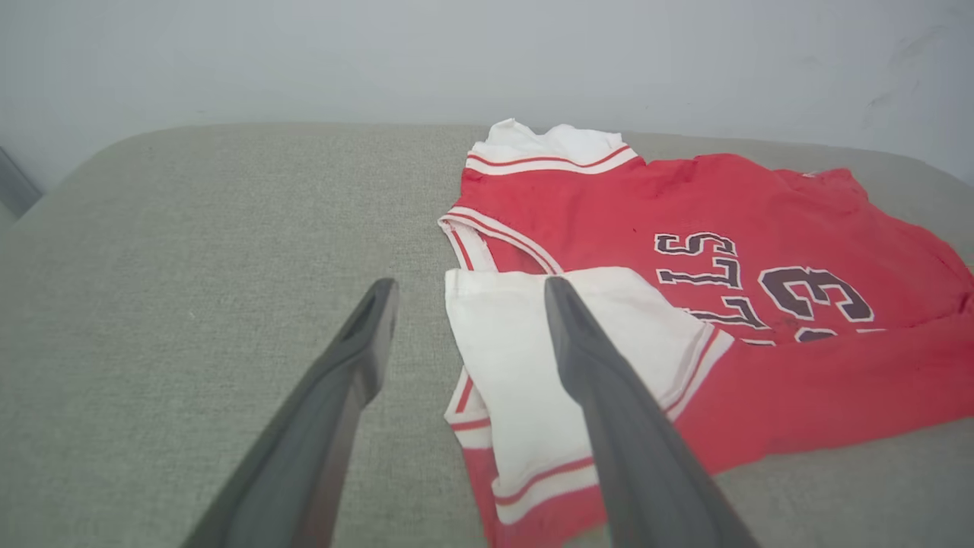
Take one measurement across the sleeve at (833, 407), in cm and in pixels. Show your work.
Actual size ≈ 6.5 cm
Edge pixels: (819, 340), (841, 445)
Size in the image = √((841 − 819)² + (445 − 340)²) = 107 px
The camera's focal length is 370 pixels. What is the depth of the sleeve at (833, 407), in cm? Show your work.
Distance = focal length × actual size / size in the image = 370 × 6.5 / 107 = 22.5 cm
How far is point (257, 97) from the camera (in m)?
0.53
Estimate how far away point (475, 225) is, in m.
0.27
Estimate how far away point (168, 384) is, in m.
0.19
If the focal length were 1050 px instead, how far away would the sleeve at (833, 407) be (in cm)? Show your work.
Distance = focal length × actual size / size in the image = 1050 × 6.5 / 107 = 63.8 cm
